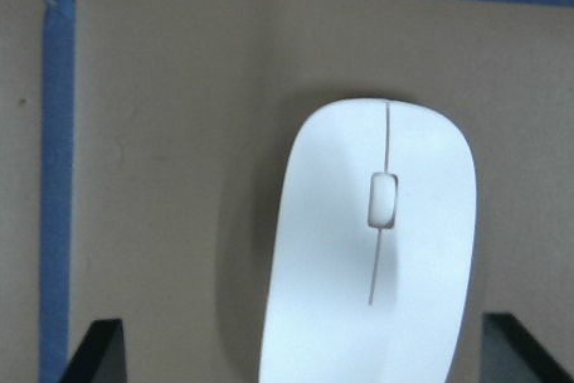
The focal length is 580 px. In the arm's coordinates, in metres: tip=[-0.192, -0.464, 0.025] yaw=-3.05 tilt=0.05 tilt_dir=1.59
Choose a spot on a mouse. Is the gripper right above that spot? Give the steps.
Mouse: at (374, 257)
Going straight down, the gripper lands at: (296, 303)
Gap right in the picture ≈ 0.023 m
Gap up in the picture ≈ 0.015 m
Picture right, in the arm's axes = (cos(yaw), sin(yaw)) = (cos(-3.05), sin(-3.05)) = (-0.996, -0.091)
Picture up, in the arm's axes = (-sin(yaw), cos(yaw)) = (0.091, -0.996)
Move = gap right × picture right + gap up × picture up = 0.023 × (-0.996, -0.091) + 0.015 × (0.091, -0.996) = (-0.022, -0.017) m
New position = tip + move = (-0.192, -0.464) + (-0.022, -0.017) = (-0.214, -0.481) m
Distance to move = √((-0.022)² + (-0.017)²) = 0.028 m
Lined up (within 0.02 m)? 0.028 ≥ 0.02, so no
